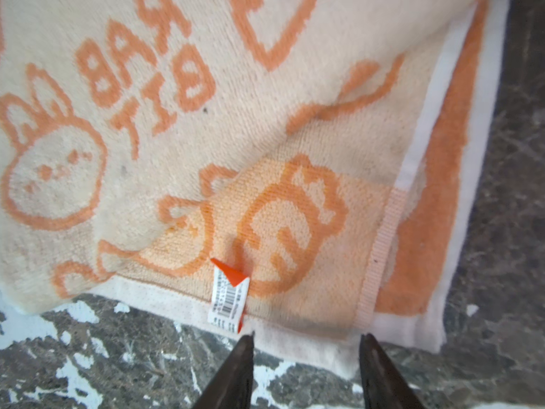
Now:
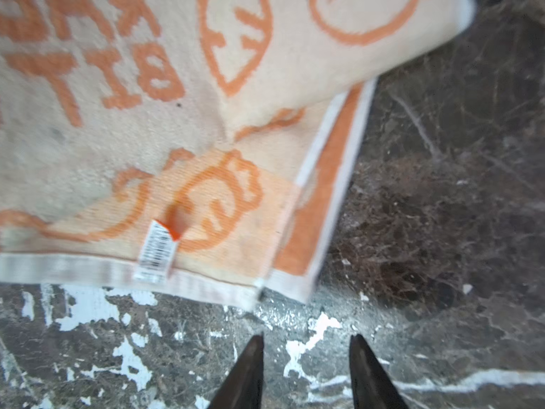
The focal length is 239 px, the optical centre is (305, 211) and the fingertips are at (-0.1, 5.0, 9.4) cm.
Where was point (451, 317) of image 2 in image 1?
[450, 344]
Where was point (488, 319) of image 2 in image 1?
[495, 346]
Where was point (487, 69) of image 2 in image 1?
[519, 8]
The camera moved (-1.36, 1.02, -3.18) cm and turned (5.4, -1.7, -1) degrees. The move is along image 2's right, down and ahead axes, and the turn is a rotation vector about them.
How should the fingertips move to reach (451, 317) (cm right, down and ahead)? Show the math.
In image 1: (450, 344)
Lens distortion: small
Without the rotation = (450, 344) rotated by (-5.4, 1.7, 1) degrees = (466, 381)
Shift in y = 381 - 317 = 64 px
Pixels from centre = 381 - 211 = 170 px
Depth = (focal length · move down - pixels from centre · move ahead) / shift = (239 · 1.02 - 170 · (-3.18)) / 64 = (243.78 - (-540.6)) / 64 = 784.38 / 64 = 12.3 cm
Right of the camera ≈ 7.5 cm
Down from the camera ≈ 5.1 cm
Offset = (right, down, depth) - fingertips = (7.5, 5.1, 12.3) - (-0.1, 5.0, 9.4) = (7.6, 0.1, 2.9) cm
If I closed now, would that point be between the fingertips? no
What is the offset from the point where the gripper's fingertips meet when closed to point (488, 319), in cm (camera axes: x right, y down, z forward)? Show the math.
In image 1: (495, 346)
Lens distortion: small
Without the rotation = (495, 346) rotated by (-5.4, 1.7, 1) degrees = (517, 385)
Shift in y = 385 - 319 = 66 px
Pixels from centre = 385 - 211 = 174 px
Depth = (focal length · move down - pixels from centre · move ahead) / shift = (239 · 1.02 - 174 · (-3.18)) / 66 = (243.78 - (-553.32)) / 66 = 797.1 / 66 = 12.1 cm
Right of the camera ≈ 9.3 cm
Down from the camera ≈ 5.1 cm
Offset = (right, down, depth) - fingertips = (9.3, 5.1, 12.1) - (-0.1, 5.0, 9.4) = (9.4, 0.1, 2.7) cm
If I closed now, would that point be between the fingertips? no
